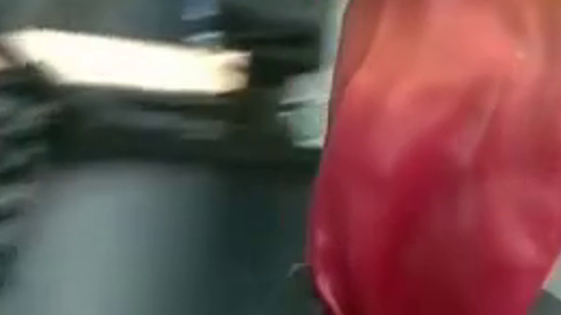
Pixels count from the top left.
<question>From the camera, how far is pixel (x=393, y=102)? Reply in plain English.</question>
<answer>Looks like 82mm.</answer>
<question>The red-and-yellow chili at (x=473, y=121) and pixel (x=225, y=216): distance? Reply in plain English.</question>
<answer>422mm</answer>
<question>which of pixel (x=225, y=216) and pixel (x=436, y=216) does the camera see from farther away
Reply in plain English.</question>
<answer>Pixel (x=225, y=216) sits farther back.</answer>
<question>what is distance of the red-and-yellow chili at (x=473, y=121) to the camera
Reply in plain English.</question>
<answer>It's about 78mm away.</answer>
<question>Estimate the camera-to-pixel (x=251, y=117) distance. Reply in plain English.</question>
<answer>The depth is 551mm.</answer>
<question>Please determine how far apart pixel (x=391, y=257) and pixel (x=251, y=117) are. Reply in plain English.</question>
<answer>It's about 471mm.</answer>
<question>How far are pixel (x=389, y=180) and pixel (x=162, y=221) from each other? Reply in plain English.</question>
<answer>I'd say 408mm.</answer>
